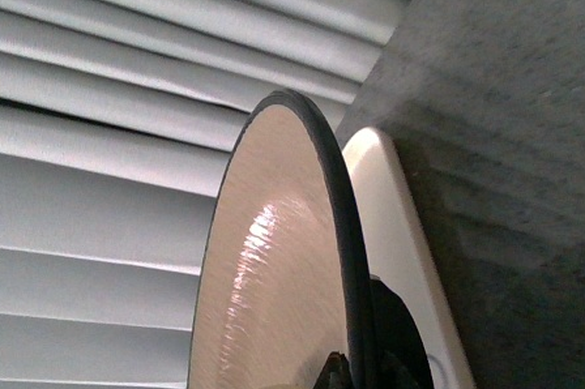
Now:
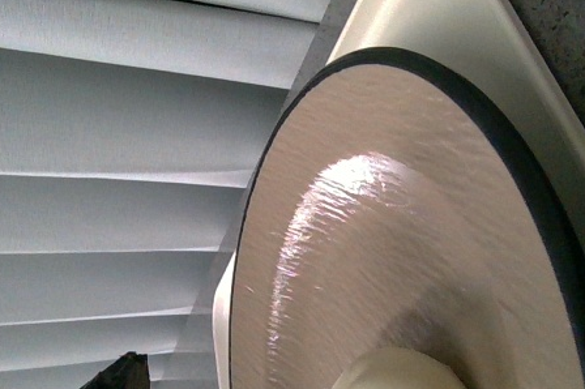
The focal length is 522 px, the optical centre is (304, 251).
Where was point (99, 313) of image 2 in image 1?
[105, 379]
